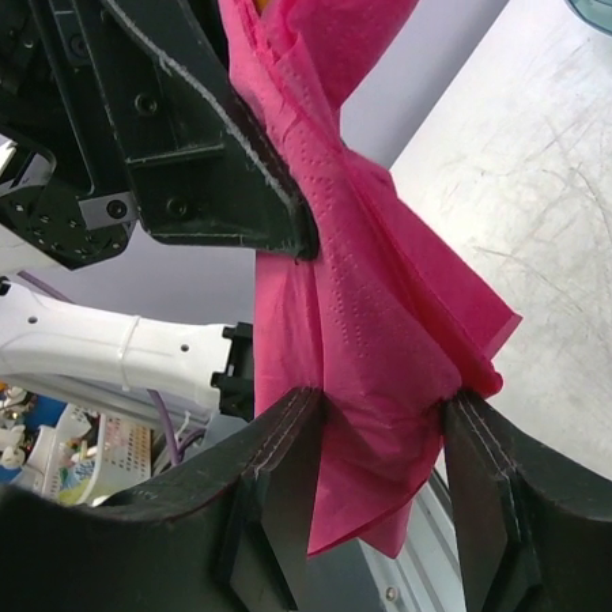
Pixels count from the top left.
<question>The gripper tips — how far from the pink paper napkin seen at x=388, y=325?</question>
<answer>38 mm in a straight line.</answer>
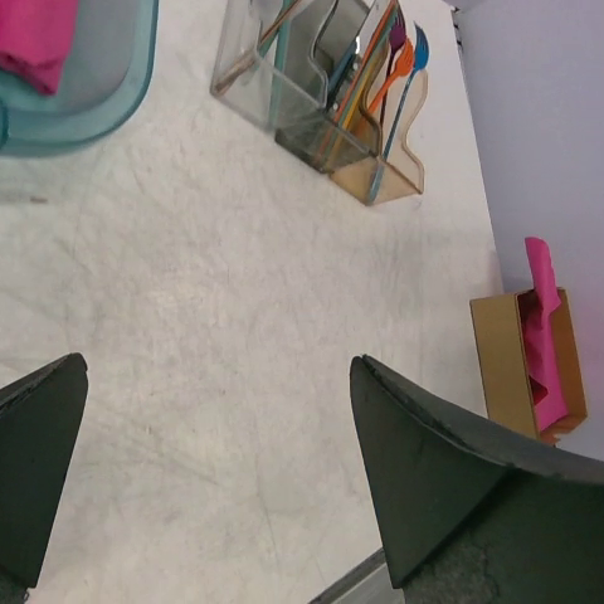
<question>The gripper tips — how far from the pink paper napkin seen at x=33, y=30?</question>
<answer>252 mm in a straight line.</answer>
